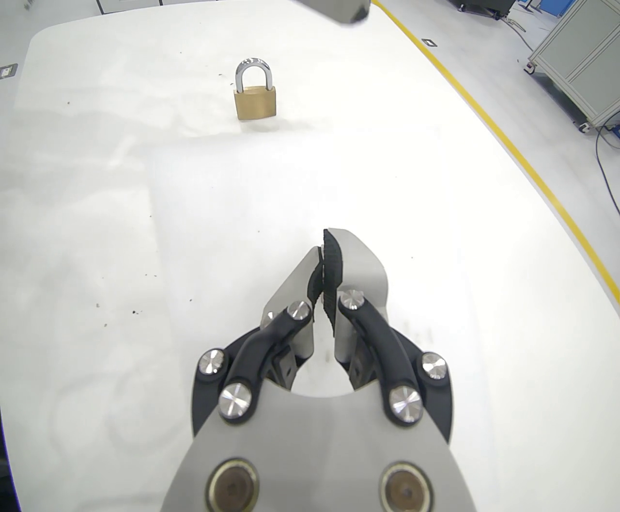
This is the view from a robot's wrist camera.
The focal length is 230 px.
Give me the range from the camera to the padlock.
a) 0.253 m b) 0.125 m
a) 0.253 m
narrower than 0.02 m, the padlock?
a) No b) Yes
a) No
Camera distance of the polished silver U-shaped shackle?
a) 0.351 m b) 0.230 m
b) 0.230 m
Kindly provide the distance between the padlock @ (255,103) and the polished silver U-shaped shackle @ (255,62).
a) 0.021 m b) 0.038 m c) 0.012 m d) 0.007 m
b) 0.038 m
